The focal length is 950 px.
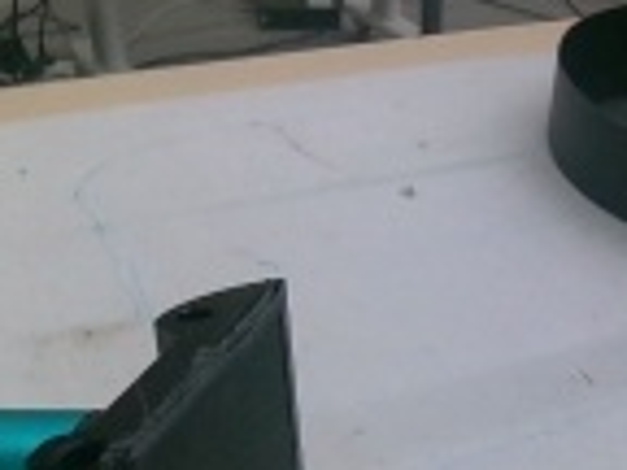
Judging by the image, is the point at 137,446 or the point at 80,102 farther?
the point at 80,102

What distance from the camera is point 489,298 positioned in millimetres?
262

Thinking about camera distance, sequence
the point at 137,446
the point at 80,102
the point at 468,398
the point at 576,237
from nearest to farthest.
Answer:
the point at 137,446 → the point at 468,398 → the point at 576,237 → the point at 80,102

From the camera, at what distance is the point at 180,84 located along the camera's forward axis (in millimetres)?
385

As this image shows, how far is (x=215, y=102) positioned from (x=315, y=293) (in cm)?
12.8

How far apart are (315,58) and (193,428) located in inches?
13.50

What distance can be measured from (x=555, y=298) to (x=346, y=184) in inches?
3.46

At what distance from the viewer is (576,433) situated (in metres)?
0.21

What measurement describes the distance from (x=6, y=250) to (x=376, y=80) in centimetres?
16.2

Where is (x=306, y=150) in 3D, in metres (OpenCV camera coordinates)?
(-0.001, -0.029, 0.340)

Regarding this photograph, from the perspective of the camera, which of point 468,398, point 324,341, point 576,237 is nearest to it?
point 468,398

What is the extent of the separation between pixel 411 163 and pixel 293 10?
1.97 m

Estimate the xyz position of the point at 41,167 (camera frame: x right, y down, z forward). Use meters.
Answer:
(-0.083, -0.020, 0.331)

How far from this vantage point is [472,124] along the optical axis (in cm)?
35.7

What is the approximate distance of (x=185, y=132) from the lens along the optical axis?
1.157ft

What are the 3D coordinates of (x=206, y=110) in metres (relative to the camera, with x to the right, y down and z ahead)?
(-0.036, -0.044, 0.366)

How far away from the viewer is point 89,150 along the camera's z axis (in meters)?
0.34

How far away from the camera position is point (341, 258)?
282 millimetres

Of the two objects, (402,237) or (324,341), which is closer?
(324,341)

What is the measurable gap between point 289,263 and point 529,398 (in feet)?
0.28

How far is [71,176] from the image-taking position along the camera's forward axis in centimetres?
32.5

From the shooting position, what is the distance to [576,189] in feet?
1.03
